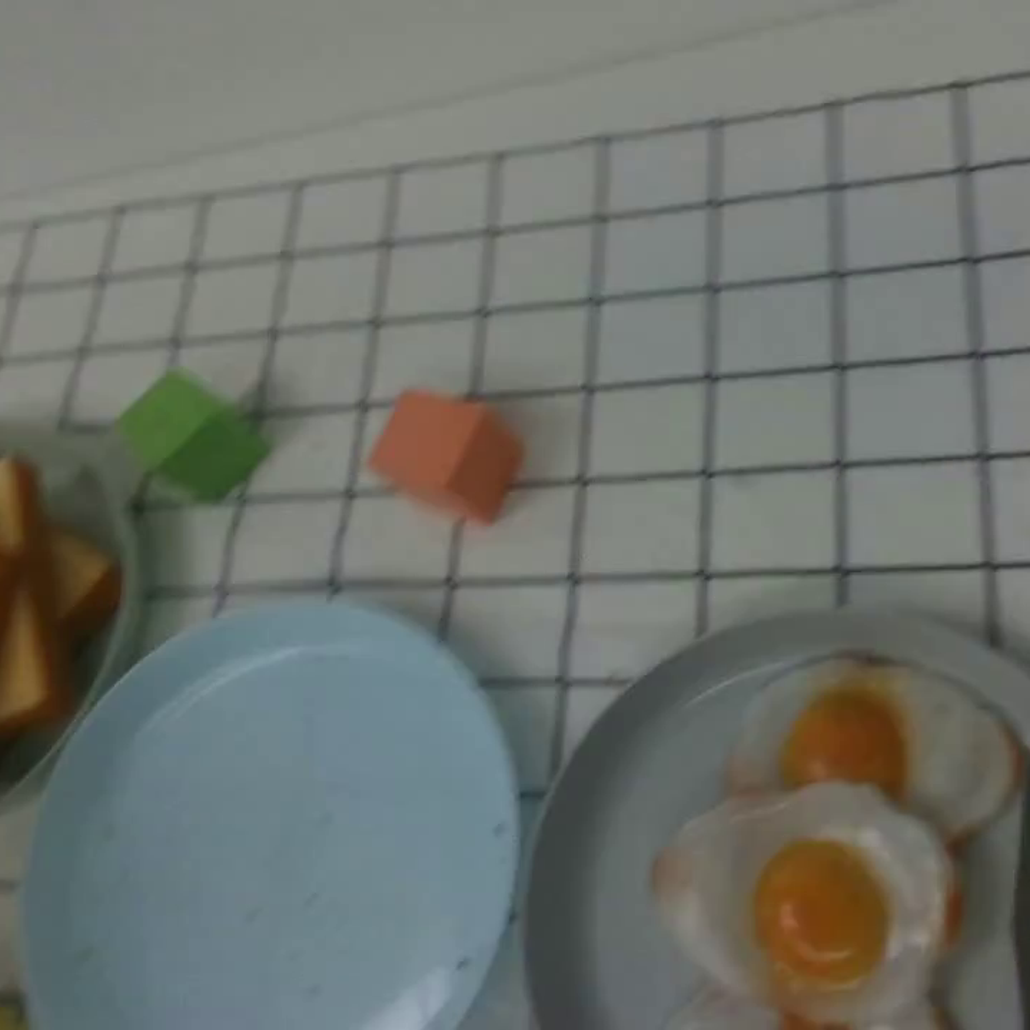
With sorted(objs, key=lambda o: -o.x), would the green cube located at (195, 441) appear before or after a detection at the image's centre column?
after
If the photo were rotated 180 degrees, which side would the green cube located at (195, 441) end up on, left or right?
right
